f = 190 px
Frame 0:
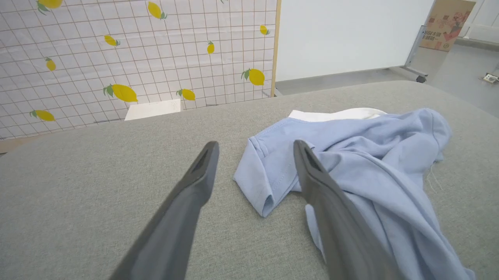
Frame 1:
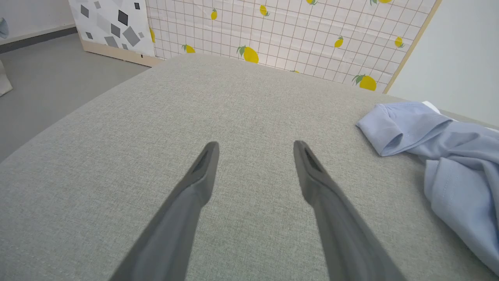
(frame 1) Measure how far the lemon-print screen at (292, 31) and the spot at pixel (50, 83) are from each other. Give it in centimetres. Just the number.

124

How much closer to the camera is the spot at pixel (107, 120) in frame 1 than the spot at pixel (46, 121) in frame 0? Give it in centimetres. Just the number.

52

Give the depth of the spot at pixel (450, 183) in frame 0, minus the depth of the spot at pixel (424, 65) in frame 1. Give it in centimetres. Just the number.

-69

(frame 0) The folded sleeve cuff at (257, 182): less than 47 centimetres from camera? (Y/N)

Y

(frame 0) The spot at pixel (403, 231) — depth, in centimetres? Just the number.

15

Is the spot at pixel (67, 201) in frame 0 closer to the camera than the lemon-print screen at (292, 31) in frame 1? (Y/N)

Y

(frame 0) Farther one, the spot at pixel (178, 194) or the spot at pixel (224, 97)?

spot at pixel (224, 97)

